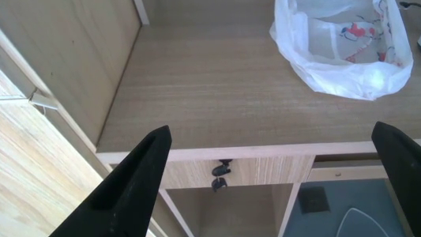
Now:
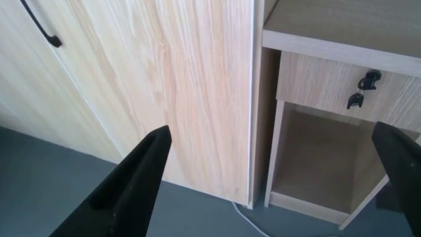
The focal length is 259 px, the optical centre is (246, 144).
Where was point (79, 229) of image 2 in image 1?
on the gripper
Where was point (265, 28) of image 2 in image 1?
[98, 151]
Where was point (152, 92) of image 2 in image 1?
[13, 217]
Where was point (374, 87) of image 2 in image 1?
[228, 170]
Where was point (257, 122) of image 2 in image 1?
hidden
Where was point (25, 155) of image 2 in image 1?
out of view
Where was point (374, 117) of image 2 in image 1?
[246, 182]
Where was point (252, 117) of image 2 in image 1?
hidden
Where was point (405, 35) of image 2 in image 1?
[240, 119]
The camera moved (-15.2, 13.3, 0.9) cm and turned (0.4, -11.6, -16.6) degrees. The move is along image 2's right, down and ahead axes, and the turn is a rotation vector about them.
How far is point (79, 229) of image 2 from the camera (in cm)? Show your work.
Match in image 1: it moves with the camera, so can't triangulate
Depth: about 7.0 cm
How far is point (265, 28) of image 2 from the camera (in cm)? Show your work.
Match in image 1: (98, 151)
Lens distortion: small
Corrected for the turn = (98, 151) rotated by (-0.4, 11.6, 16.6) degrees = (164, 120)
Disparity in x = 164 - 265 = -101 px
Pixels from centre = 164 - 246 = -82 px
Depth = (focal length * move right - pixels from centre * move ahead) / disparity = (259 * (-15.2) - (-82) * 0.9) / (-101) = (-3936.8 - (-73.8)) / (-101) = -3863 / (-101) = 38.2 cm
